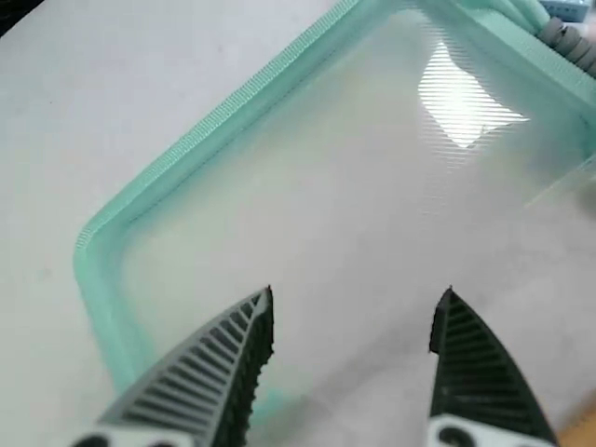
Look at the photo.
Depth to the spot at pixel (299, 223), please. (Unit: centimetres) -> It's about 19.7 centimetres away.
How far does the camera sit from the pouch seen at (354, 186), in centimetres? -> 19.3 centimetres, roughly.
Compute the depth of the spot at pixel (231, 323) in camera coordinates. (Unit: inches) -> About 4.3 inches from the camera.
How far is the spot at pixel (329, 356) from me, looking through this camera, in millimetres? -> Estimated at 177 millimetres.
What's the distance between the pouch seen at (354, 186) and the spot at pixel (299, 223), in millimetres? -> The distance is about 31 millimetres.
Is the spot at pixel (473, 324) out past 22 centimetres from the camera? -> No
